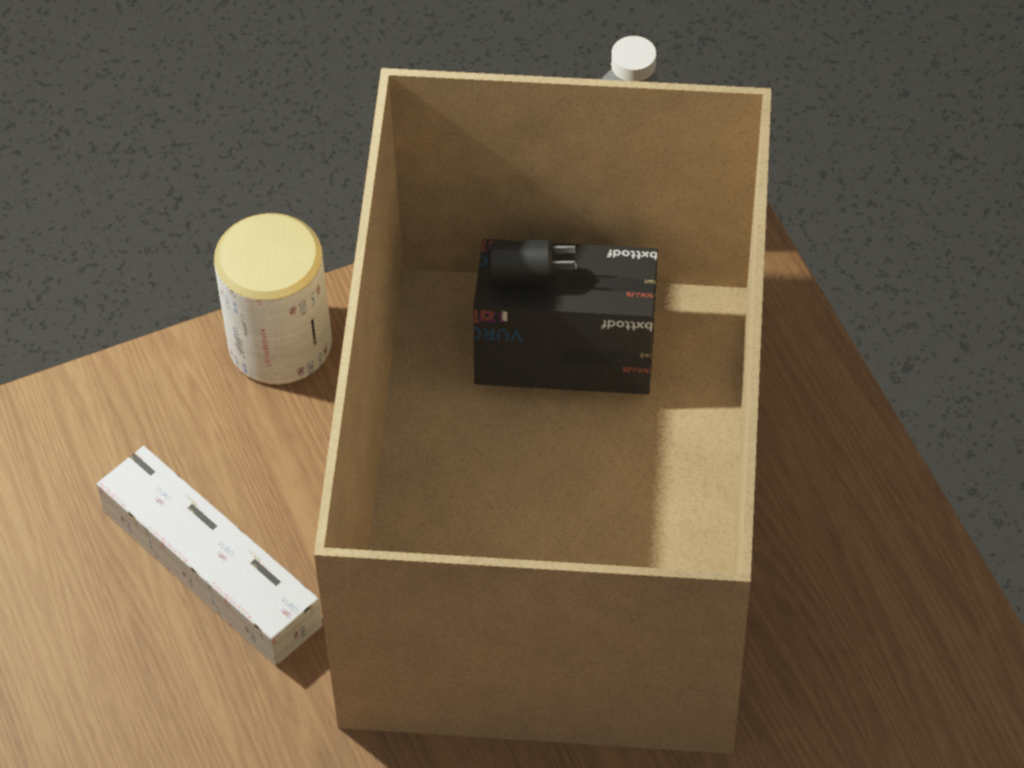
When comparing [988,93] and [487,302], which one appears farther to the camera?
[988,93]

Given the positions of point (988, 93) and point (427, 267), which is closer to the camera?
point (427, 267)

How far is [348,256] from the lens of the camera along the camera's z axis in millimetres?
3048

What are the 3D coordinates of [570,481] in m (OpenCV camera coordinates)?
(0.040, 0.067, 2.060)

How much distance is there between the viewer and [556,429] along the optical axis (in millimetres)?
2084

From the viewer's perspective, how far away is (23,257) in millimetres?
3054

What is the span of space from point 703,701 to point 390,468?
309 millimetres

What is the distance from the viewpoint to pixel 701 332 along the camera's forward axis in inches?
83.83

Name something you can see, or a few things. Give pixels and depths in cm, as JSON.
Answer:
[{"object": "can", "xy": [273, 298], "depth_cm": 202.5}]

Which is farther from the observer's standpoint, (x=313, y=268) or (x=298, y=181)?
(x=298, y=181)

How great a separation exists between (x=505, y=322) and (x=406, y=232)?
0.419 feet

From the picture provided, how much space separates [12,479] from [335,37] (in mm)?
1235

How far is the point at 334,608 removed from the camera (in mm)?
1828

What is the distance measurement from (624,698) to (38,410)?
49.3cm

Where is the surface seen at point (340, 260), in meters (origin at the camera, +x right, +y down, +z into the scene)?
(-0.175, -0.126, 3.045)

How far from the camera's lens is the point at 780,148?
311.8cm

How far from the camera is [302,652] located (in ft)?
6.530

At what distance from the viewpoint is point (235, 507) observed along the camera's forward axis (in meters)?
2.056
